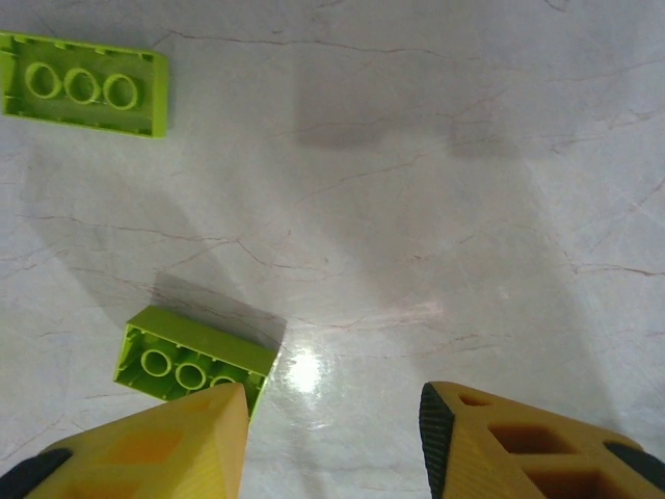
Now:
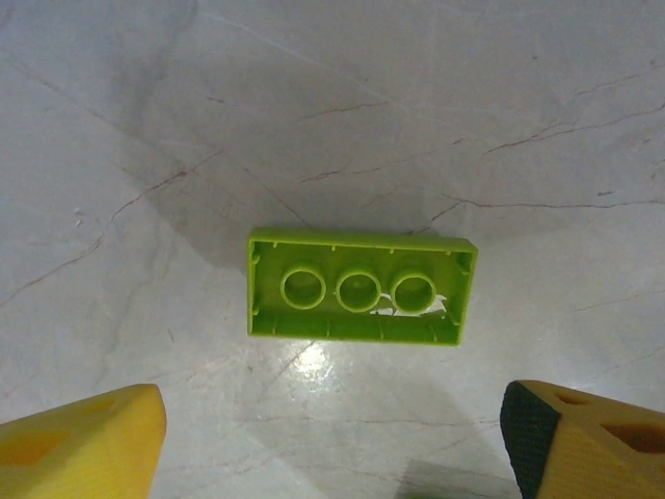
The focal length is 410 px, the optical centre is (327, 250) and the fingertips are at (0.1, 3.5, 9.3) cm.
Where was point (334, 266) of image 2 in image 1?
[62, 63]
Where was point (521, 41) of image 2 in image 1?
out of view
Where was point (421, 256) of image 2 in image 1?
[124, 60]
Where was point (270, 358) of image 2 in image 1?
[44, 159]
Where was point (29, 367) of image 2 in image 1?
out of view
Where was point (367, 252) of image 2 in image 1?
[84, 53]
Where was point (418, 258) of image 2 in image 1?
[122, 62]
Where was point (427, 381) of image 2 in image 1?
[162, 192]
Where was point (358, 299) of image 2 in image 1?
[82, 94]
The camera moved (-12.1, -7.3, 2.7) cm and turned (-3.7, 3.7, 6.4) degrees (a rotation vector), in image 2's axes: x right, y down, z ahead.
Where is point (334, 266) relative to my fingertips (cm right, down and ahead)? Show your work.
Same point in image 1: (62, 63)
Lens distortion: small
Without the rotation = (62, 63) rotated by (3.7, -3.7, -6.4) degrees = (-9, 55)
Parallax in x = -9 − 334 = -343 px
Pixels from centre = -9 − 327 = -336 px
Depth = (focal length × move right − pixels from centre × move ahead) / parallax = (410 × (-12.1) − (-336) × 2.7) / (-343) = (-4961 − (-907.2)) / (-343) = -4053.8 / (-343) = 11.8 cm
Right of the camera = (x − centre x) × depth / focal length = (334 − 327) × 11.8 / 410 = 0.2 cm
Down from the camera = (y − centre y) × depth / focal length = (266 − 250) × 11.8 / 410 = 0.5 cm
From the fingertips = (right, down, depth) − fingertips = (0.2, 0.5, 11.8) − (0.1, 3.5, 9.3) = (0.1, -3.0, 2.5) cm
If I closed now, would that point be between the fingertips? no
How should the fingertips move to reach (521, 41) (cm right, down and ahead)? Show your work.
Same point in image 1: out of view, so can't triangulate
Depth by eye ≈ 10.7 cm
Right of the camera ≈ 5.1 cm
Down from the camera ≈ -5.6 cm
From the fingertips = (right, down, depth) − fingertips = (5.1, -5.6, 10.7) − (0.1, 3.5, 9.3) = (5.0, -9.1, 1.4) cm
If I closed now, would that point be between the fingertips? no
